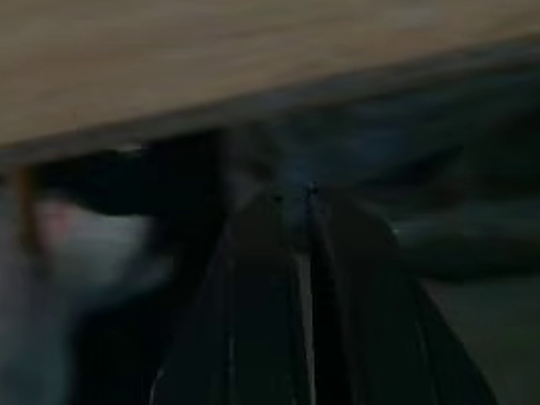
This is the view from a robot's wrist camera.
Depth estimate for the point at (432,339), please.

8.0 centimeters

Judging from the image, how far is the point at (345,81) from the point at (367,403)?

25.0 centimeters

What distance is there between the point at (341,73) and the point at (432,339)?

24.3 centimeters

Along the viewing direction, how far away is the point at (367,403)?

7.5 centimeters

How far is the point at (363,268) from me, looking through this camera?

8.4 centimeters

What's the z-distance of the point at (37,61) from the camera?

36.9 centimeters

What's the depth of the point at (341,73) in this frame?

31.5 centimeters

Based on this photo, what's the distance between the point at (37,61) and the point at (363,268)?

31.6 centimeters

